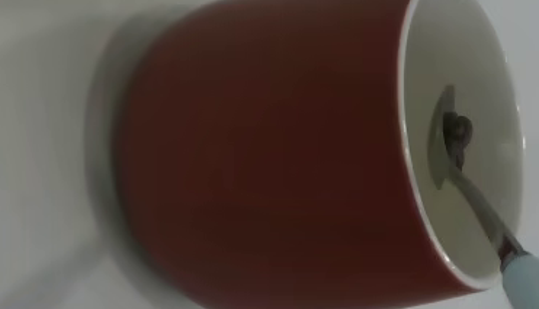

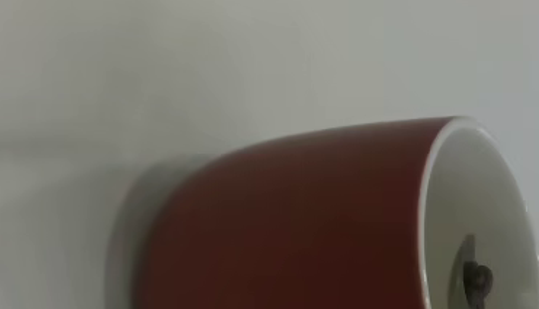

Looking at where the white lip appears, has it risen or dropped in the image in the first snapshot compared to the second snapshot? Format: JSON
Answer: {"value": "risen"}
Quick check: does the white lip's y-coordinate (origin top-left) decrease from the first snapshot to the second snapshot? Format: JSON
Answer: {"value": "no"}
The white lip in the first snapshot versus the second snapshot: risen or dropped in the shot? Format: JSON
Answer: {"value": "risen"}
